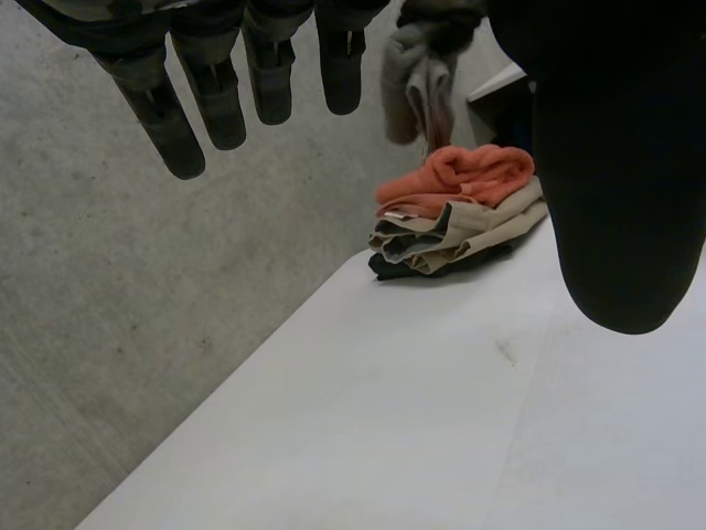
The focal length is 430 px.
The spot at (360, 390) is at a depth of 0.507 meters.
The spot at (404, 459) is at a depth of 0.377 meters.
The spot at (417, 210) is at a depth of 0.652 meters.
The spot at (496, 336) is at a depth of 0.468 meters.
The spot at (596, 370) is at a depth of 0.360 meters.
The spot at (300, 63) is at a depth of 1.040 meters.
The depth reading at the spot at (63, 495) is 0.565 meters.
